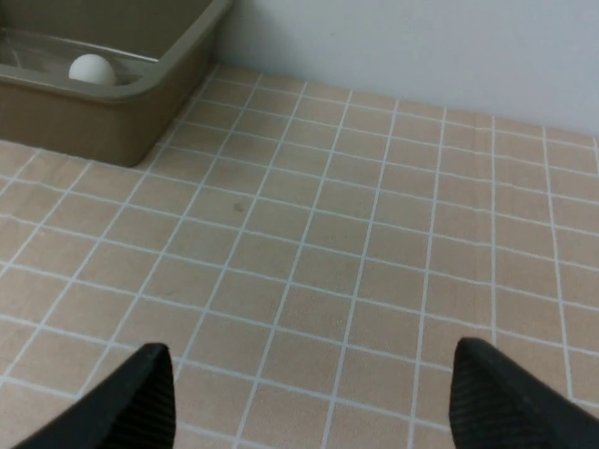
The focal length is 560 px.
**Question:** How far away from the viewer does pixel [82, 180] sit? Round it. Don't use digits.
**Answer:** Forty-seven centimetres.

**Question:** Need depth of pixel [250, 101] from the camera. Round it. Don't use digits.
**Answer:** Fifty-seven centimetres.

**Question:** How much larger is the depth of pixel [22, 211] than that of pixel [362, 353]? Round it. Don't use digits.
**Answer:** Seven centimetres.

